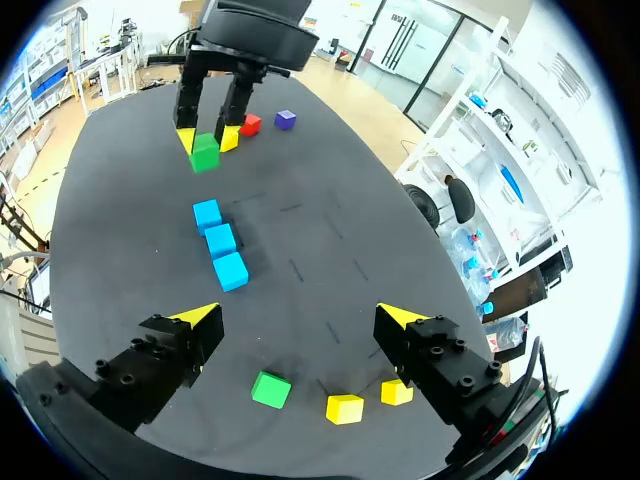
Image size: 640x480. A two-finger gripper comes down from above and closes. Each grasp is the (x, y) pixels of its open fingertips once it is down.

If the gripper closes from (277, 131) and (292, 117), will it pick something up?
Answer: Yes

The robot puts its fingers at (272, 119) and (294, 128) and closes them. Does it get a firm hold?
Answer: Yes

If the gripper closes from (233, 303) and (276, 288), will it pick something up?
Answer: No

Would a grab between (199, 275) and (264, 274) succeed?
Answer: Yes

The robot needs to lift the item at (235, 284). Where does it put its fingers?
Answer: [[210, 283], [252, 267]]

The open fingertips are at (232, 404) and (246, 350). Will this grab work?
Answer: No

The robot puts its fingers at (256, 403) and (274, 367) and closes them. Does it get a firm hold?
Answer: Yes

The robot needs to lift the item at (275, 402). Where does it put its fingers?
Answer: [[245, 378], [291, 394]]

